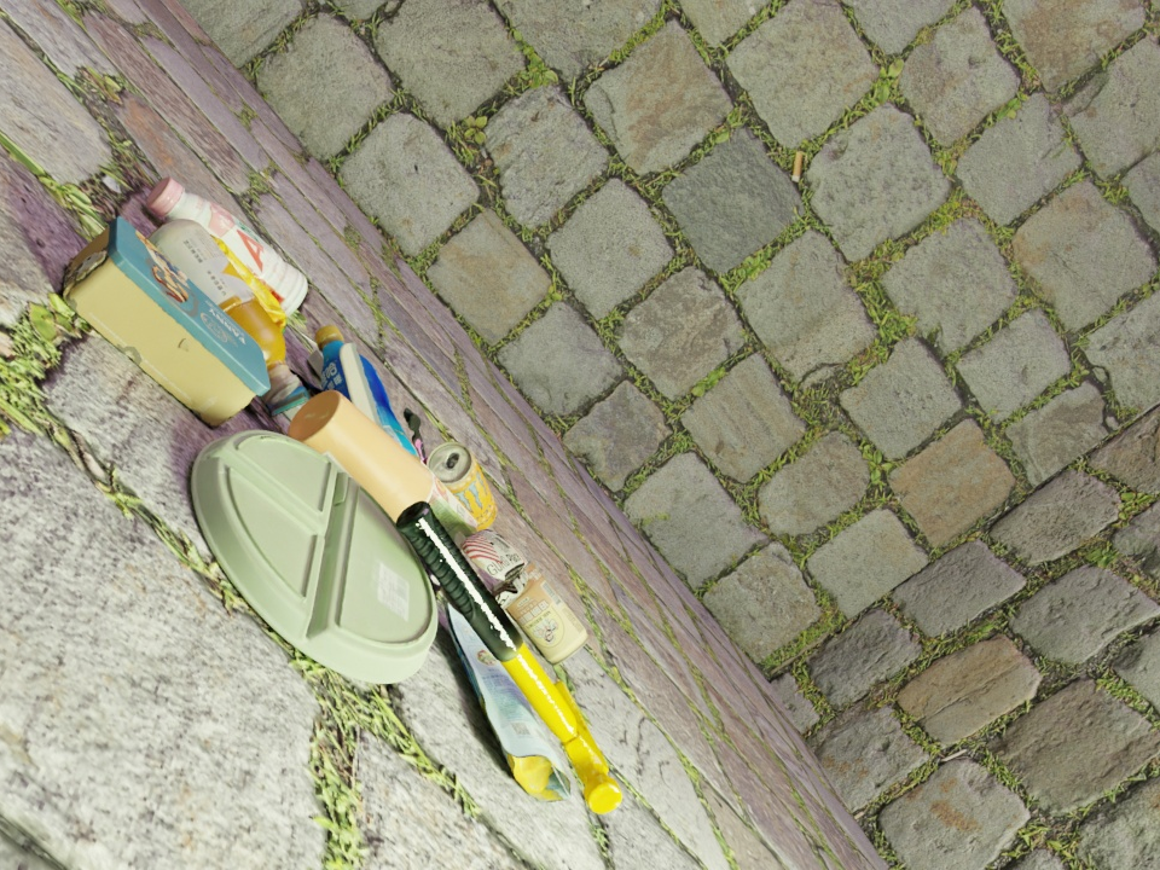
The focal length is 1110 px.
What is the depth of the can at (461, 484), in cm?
132.2
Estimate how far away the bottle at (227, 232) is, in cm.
122.1
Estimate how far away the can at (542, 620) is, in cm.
129.5
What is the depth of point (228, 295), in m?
0.983
